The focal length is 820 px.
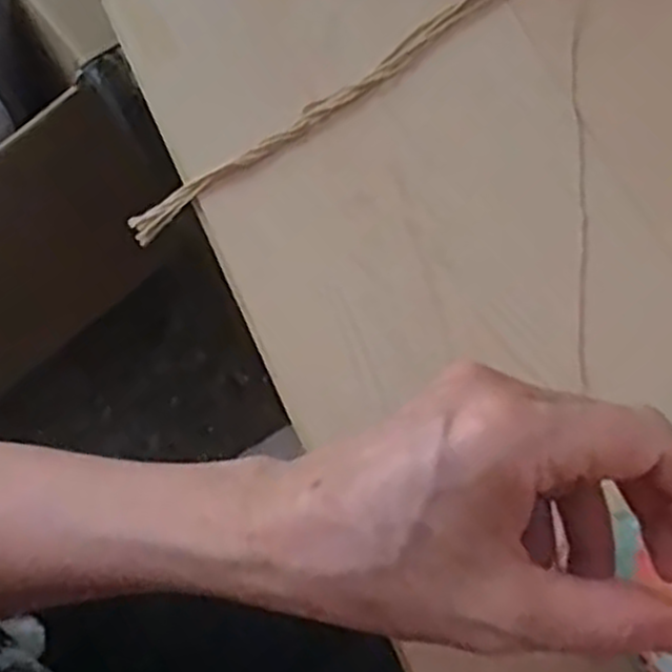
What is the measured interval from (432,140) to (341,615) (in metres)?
0.241

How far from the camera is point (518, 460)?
0.832ft

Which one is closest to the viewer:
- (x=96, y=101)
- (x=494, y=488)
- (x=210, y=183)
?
(x=494, y=488)

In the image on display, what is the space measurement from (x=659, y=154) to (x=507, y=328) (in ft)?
0.414

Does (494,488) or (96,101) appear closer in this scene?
(494,488)

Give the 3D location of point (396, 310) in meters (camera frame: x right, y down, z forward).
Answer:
(0.028, -0.013, 0.407)

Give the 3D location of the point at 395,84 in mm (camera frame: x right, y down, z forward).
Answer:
(31, -129, 415)

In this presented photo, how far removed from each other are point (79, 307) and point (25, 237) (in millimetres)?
102

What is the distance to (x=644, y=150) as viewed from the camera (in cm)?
43.2

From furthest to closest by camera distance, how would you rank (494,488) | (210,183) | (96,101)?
(96,101) > (210,183) > (494,488)

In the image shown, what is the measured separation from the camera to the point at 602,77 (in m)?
0.432

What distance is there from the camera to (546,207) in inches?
16.38

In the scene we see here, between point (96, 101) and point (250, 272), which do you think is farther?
point (96, 101)

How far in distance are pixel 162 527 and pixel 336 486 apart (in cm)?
5.9

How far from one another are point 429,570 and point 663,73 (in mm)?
310

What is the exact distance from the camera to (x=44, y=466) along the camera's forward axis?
1.009 ft

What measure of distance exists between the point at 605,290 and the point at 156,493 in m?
0.236

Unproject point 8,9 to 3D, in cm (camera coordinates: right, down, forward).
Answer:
(-30.7, -30.6, 70.4)

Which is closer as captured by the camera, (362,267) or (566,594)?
(566,594)

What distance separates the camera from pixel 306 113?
0.403 meters

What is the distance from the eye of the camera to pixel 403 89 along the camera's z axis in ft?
1.359

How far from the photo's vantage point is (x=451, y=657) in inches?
15.12

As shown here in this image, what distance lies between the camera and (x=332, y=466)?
0.896ft
